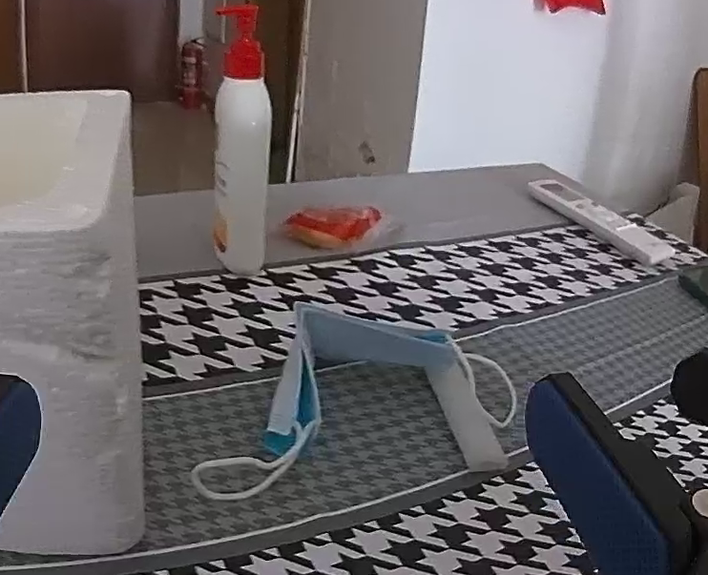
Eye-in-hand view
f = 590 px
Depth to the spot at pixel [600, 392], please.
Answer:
0.363 meters
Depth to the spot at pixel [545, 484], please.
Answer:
0.293 meters
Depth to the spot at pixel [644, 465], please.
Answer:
0.084 meters
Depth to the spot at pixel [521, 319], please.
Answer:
0.433 meters
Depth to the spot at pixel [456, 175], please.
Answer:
0.691 meters
